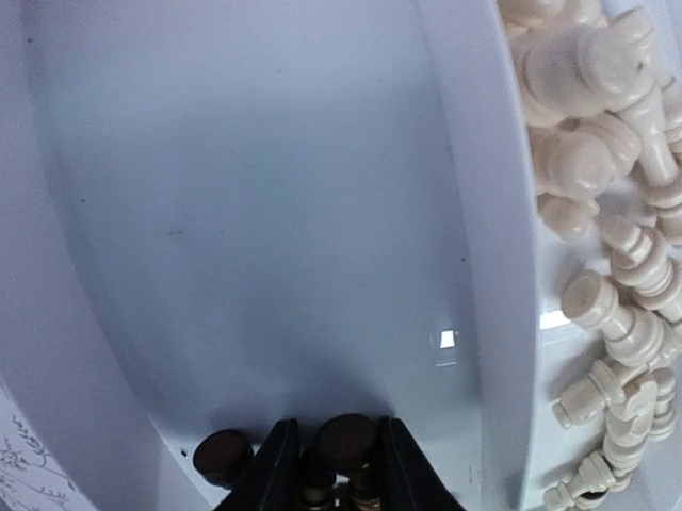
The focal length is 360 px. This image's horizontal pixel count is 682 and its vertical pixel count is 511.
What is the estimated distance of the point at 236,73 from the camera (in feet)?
0.220

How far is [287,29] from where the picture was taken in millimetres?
64

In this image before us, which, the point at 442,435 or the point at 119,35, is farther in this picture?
the point at 442,435

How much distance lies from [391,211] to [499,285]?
27 mm

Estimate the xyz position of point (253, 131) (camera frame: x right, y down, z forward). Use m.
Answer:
(-0.017, -0.025, 0.071)

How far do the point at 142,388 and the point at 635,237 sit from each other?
0.134 metres

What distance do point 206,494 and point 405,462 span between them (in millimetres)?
82

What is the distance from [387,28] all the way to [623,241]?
6.9 cm

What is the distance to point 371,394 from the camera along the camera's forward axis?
0.291 ft

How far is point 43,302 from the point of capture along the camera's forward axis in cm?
6.6

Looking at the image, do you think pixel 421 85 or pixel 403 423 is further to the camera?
pixel 403 423

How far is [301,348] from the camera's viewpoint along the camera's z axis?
8.5cm

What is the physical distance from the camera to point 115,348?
8.6 cm

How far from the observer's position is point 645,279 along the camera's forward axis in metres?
0.065

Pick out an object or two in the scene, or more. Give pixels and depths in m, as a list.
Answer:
- tray divider [480,213]: 0.065 m

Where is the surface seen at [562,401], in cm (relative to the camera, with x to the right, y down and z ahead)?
(6.4, 4.3, 8.4)

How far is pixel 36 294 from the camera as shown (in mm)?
65
